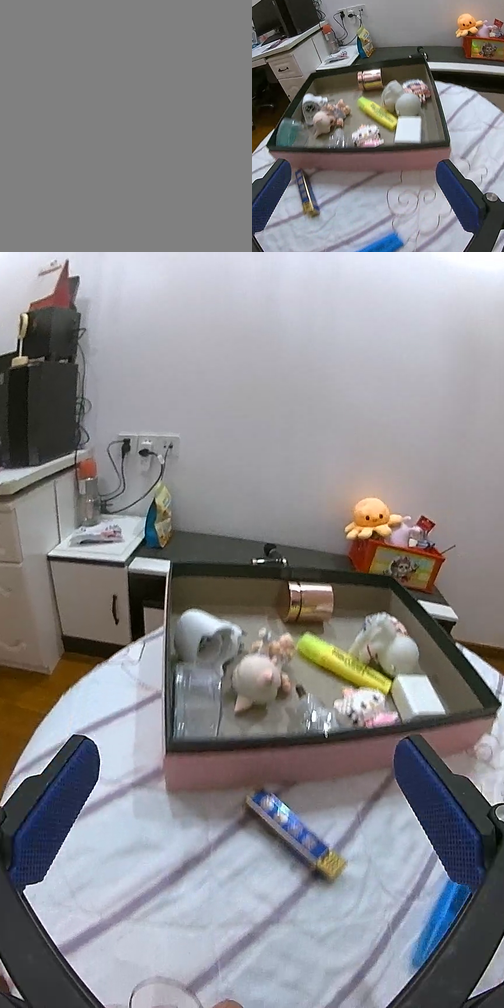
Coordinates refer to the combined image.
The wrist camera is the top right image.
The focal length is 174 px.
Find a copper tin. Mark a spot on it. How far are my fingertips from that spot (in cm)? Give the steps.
Where the fingertips would meet: at (364, 159), depth ≈ 12.9 cm
Copper tin: at (369, 80), depth ≈ 36.2 cm
Forward = object depth - fingertip depth = 36.2 - 12.9 = 23.3 cm
Right of the fingertips ≈ 1.4 cm
Down from the fingertips ≈ -10.3 cm
Straight-line distance = √(forward² + right² + down²) = √(23.3² + 1.4² + (-10.3)²) = 25.5 cm
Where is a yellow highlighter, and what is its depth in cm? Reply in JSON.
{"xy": [377, 114], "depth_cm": 30.8}
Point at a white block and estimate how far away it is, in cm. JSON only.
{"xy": [408, 129], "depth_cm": 25.1}
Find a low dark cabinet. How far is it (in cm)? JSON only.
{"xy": [464, 59], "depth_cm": 95.8}
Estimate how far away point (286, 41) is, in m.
1.12
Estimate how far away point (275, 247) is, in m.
0.17
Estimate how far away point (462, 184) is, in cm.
7.5
